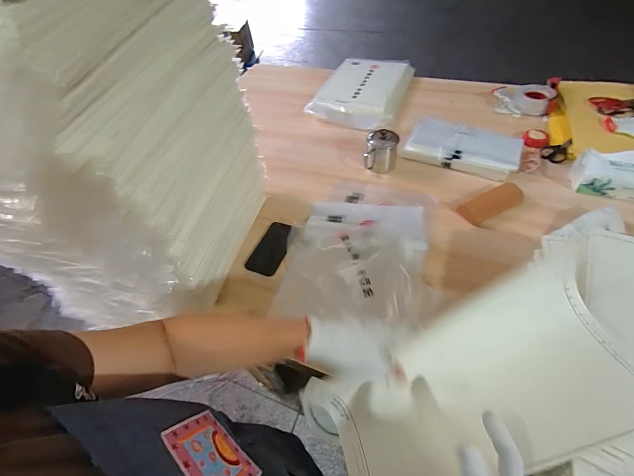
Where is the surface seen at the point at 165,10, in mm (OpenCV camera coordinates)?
(-199, -299, 408)

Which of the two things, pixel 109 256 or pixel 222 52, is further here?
pixel 222 52

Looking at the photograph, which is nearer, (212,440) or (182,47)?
(212,440)

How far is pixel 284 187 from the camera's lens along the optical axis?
0.898 meters

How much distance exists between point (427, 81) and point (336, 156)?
556 mm

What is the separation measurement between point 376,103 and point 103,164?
3.093 ft

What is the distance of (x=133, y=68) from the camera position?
1.184 feet

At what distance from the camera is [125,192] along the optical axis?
37.7 cm

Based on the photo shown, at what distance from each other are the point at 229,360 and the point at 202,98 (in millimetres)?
408

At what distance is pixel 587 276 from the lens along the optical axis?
18.39 inches

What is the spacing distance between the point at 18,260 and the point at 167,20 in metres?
0.381

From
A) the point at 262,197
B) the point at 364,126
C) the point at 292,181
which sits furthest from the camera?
the point at 364,126

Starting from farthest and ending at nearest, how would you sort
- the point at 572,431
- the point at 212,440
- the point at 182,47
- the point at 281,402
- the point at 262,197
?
the point at 281,402 > the point at 262,197 > the point at 182,47 > the point at 572,431 > the point at 212,440

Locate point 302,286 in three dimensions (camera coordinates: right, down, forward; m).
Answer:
(-0.030, 0.102, 0.656)

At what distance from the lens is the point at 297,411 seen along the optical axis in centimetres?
127.1

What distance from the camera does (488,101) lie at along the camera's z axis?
1079 mm

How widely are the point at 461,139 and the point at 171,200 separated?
2.624 ft

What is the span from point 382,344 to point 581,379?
0.764 ft

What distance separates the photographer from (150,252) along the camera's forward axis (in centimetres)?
43.9

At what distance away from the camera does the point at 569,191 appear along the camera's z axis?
0.779m

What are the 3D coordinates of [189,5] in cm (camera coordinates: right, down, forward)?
(-19.3, -35.2, 47.0)

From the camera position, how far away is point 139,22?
14.21 inches

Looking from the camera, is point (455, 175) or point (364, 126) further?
point (364, 126)
